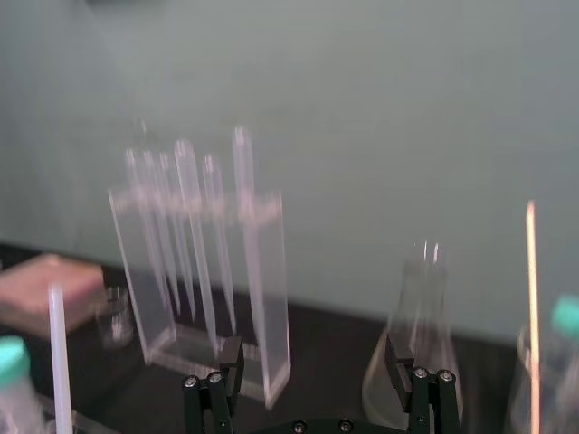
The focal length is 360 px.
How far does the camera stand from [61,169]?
3.238 ft

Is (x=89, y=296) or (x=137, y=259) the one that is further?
(x=89, y=296)

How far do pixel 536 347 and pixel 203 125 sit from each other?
0.68 metres

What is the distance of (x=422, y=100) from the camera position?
565 millimetres

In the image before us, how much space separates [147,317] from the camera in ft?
1.23

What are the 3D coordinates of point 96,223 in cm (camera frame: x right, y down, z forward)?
(-56.1, 0.3, 100.9)

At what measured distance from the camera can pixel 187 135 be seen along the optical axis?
0.77m

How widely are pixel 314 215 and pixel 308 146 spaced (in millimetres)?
137

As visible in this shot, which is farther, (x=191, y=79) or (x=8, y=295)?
(x=191, y=79)

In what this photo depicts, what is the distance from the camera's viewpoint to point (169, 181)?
298mm

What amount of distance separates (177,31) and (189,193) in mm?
559

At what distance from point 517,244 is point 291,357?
1.433 feet

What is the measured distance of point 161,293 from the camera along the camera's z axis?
0.38 meters

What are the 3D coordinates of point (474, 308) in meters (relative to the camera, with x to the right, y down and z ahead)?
(0.333, 0.158, 0.650)

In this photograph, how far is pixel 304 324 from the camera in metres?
0.43

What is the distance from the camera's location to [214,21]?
0.66 metres

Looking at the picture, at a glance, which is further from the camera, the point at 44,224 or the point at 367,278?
the point at 44,224

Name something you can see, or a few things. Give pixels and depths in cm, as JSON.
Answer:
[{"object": "rod", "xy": [61, 354], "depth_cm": 19.5}]
